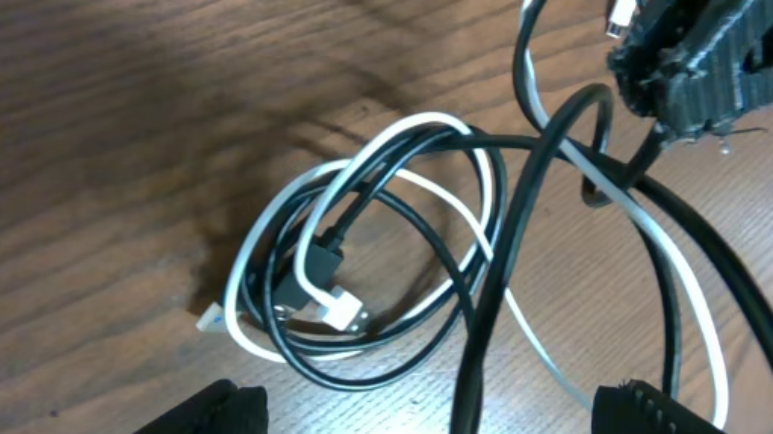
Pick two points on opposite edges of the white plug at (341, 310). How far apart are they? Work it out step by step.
Actual size ≈ 1.5 cm
Edge pixels: (329, 326), (353, 296)
Size in pixels = sqrt((353 - 329)^2 + (326 - 296)^2) = 38 px
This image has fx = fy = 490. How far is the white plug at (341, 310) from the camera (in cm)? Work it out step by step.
Distance = focal length * actual size / size in pixels = 490 * 1.5 / 38 = 19.3 cm
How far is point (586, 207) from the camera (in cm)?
26.1
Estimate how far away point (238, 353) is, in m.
0.186
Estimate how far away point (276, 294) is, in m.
0.180
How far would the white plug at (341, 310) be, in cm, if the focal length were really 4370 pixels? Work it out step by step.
Distance = focal length * actual size / size in pixels = 4370 * 1.5 / 38 = 172.5 cm
